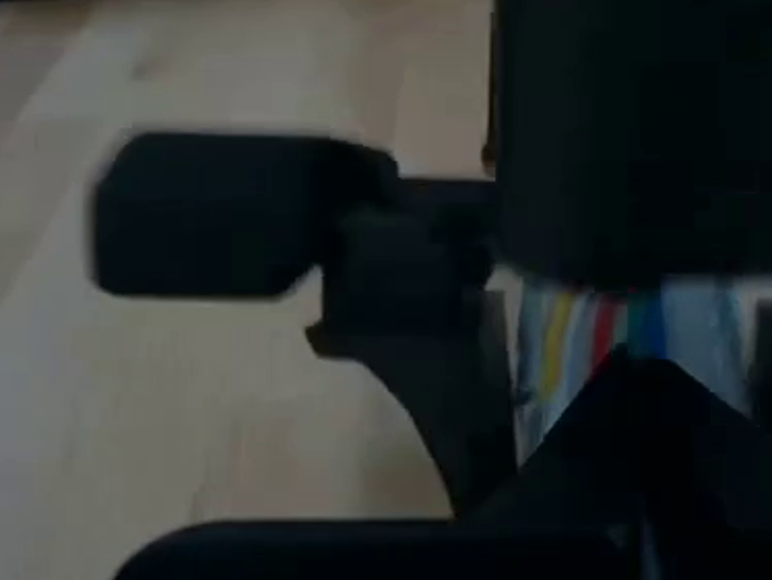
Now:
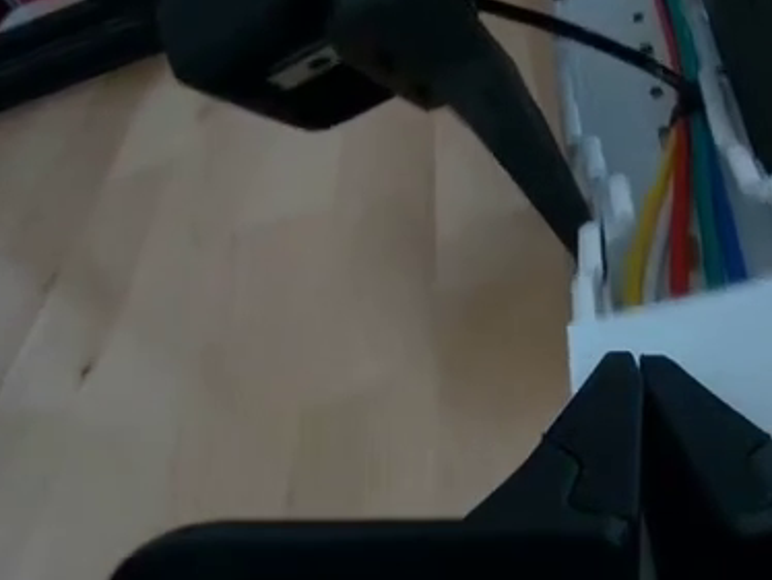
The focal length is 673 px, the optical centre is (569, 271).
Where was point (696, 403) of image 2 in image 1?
on the gripper
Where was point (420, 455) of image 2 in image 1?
hidden
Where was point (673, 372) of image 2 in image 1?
on the gripper
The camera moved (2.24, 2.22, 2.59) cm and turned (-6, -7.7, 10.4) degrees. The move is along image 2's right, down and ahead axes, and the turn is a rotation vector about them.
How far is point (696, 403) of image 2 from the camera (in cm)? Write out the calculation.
Same point in image 1: it moves with the camera, so can't triangulate
Depth by eye ≈ 8.3 cm
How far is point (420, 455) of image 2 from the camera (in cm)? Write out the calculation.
Same point in image 1: hidden, so can't triangulate
Depth by eye ≈ 15.1 cm
